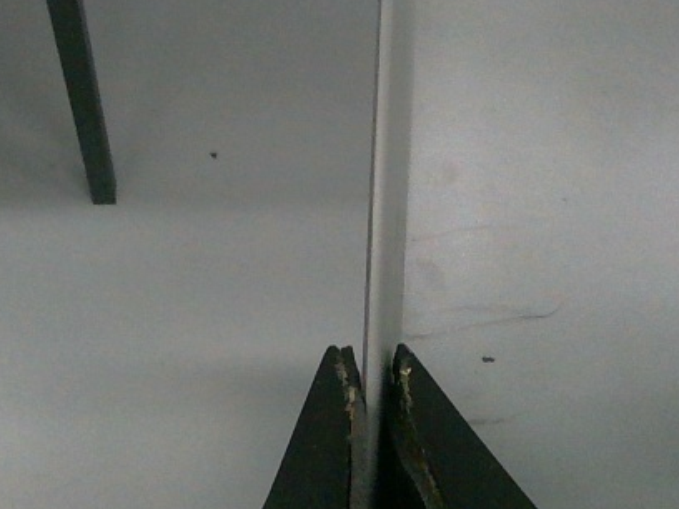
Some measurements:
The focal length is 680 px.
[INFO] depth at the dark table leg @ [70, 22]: 773 mm
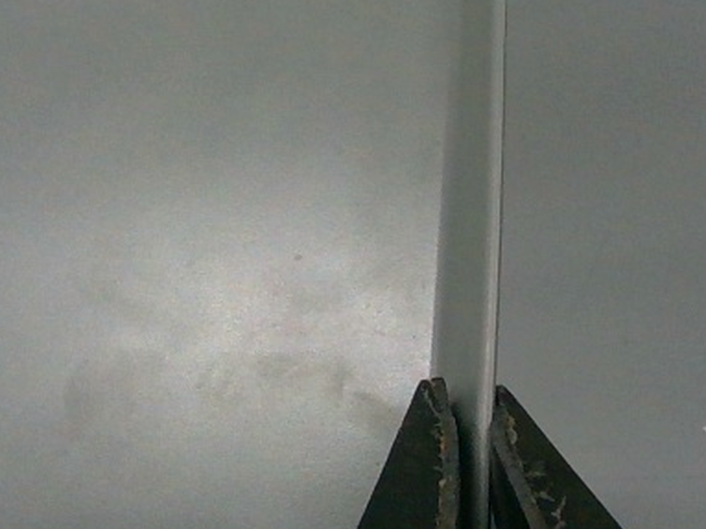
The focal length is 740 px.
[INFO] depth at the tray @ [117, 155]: 131 mm
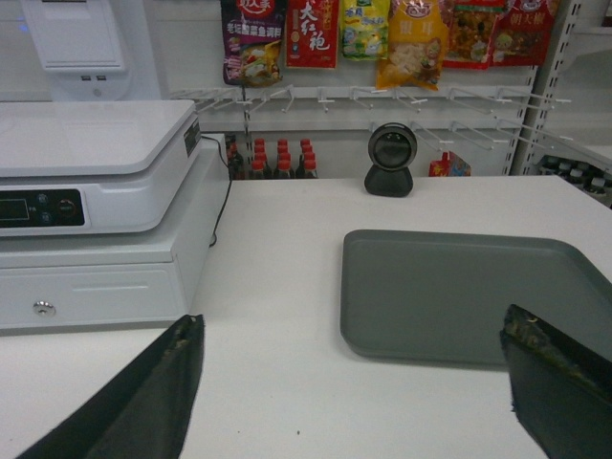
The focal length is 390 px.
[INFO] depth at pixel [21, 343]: 412 mm
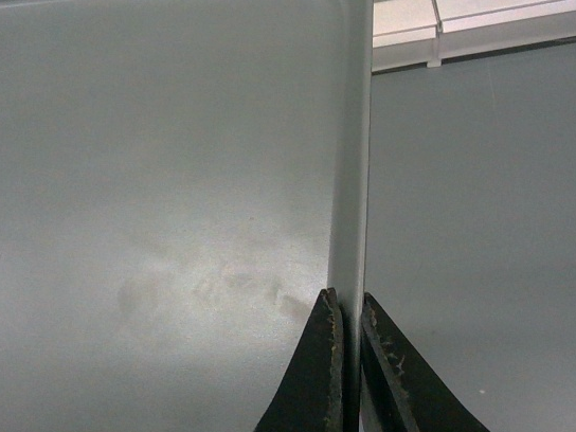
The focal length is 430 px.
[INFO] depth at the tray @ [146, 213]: 124 mm
